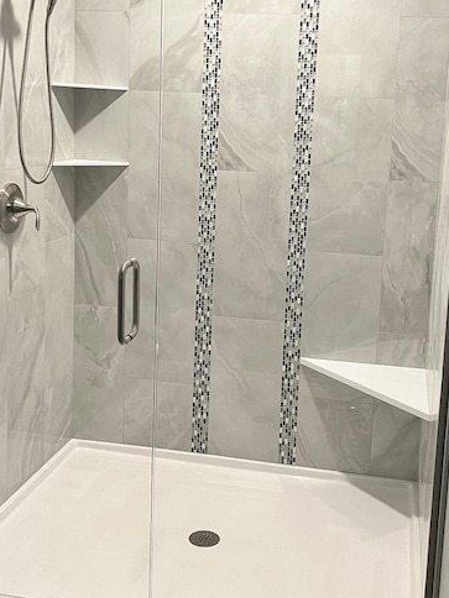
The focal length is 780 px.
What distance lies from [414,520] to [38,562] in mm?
1292

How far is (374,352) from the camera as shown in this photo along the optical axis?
108 inches

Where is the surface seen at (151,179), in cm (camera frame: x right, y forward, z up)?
(-21, 228, 35)

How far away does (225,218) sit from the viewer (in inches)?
107

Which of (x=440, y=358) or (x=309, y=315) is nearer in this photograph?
(x=440, y=358)

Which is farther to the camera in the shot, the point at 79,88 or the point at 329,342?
the point at 329,342

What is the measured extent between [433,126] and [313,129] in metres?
0.40

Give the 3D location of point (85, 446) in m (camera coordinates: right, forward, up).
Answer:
(-0.42, 2.41, -0.44)

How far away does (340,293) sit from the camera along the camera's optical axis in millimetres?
2724

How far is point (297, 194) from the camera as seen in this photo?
2700 mm

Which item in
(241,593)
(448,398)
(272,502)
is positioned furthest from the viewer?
(272,502)

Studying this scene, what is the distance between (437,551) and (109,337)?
1.08 meters

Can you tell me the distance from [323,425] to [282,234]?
0.74 metres

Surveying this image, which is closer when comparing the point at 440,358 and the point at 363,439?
the point at 440,358

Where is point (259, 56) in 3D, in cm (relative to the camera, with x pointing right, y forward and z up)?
(12, 261, 83)

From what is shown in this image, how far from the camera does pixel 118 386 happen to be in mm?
2389

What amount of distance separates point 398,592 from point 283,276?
108 cm

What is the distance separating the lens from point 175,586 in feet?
8.01

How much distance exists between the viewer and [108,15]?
2.14 metres

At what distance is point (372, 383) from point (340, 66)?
1092 mm

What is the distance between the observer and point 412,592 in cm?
249

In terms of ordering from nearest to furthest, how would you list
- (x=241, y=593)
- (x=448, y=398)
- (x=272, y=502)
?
(x=448, y=398) → (x=241, y=593) → (x=272, y=502)

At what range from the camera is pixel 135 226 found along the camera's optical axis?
227cm
